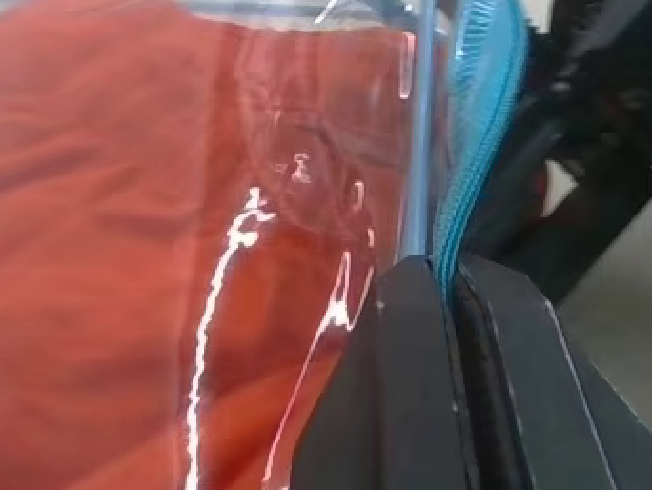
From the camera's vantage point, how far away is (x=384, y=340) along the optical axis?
0.071 m

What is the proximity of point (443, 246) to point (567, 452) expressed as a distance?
1.36 inches

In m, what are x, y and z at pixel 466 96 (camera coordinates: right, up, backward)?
(0.022, 0.023, -0.115)

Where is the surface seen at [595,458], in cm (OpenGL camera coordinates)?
(2.2, -1.7, -6.0)

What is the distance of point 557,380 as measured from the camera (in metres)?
0.066

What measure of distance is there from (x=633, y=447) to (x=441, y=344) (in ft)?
0.062

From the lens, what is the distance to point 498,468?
0.062 m

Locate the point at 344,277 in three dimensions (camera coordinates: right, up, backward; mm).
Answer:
(3, -5, -128)

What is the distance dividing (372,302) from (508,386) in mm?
19

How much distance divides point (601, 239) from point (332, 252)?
6.1cm

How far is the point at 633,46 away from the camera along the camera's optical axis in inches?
4.92

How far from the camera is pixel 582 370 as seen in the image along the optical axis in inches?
2.65

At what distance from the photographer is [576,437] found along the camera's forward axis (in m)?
0.062

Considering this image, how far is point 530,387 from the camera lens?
0.213 ft

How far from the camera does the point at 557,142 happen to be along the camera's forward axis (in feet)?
0.491

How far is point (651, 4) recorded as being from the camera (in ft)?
0.394
